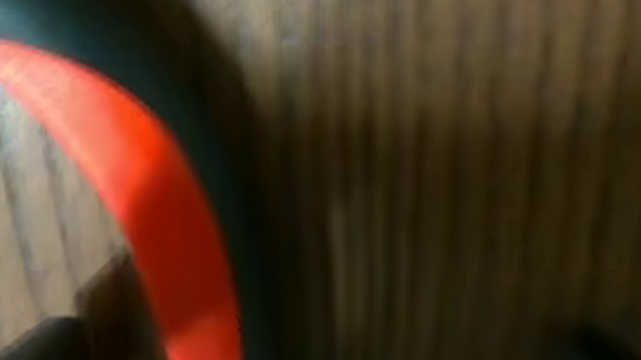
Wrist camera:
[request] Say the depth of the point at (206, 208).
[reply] 3.0 inches
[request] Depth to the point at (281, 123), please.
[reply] 3.3 inches
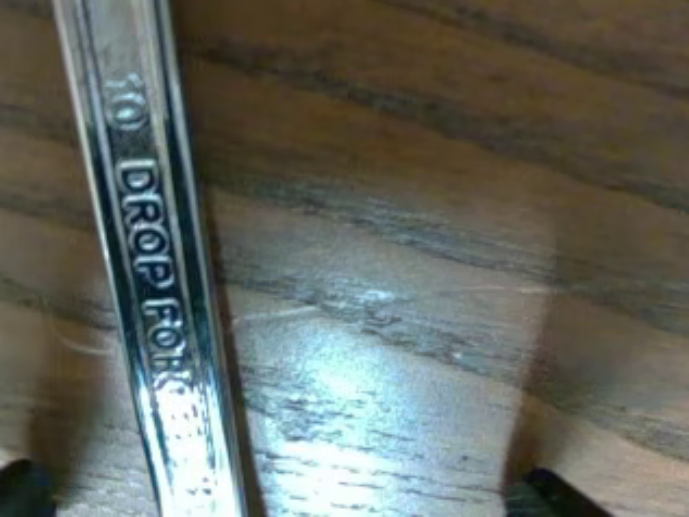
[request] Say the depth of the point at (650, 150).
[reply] 3.0 inches
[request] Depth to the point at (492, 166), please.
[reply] 3.0 inches
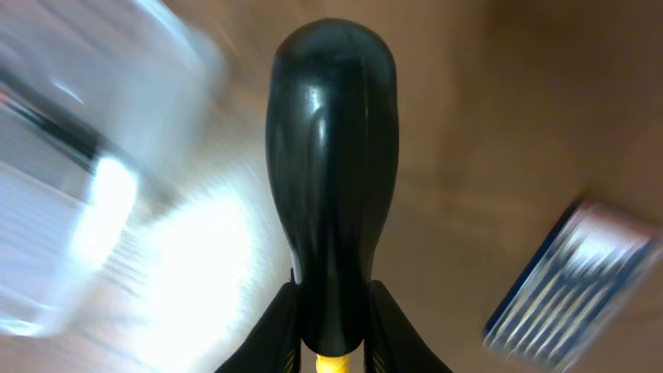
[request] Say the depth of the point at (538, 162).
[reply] 9.5 inches
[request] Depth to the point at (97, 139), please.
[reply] 9.6 inches
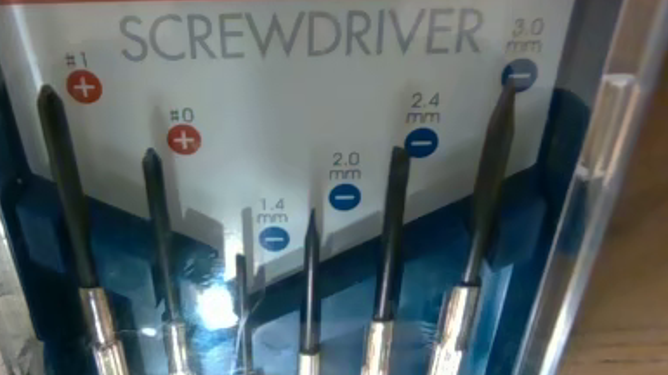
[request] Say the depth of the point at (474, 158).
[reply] 2.6 inches
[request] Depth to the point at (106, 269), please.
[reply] 2.6 inches
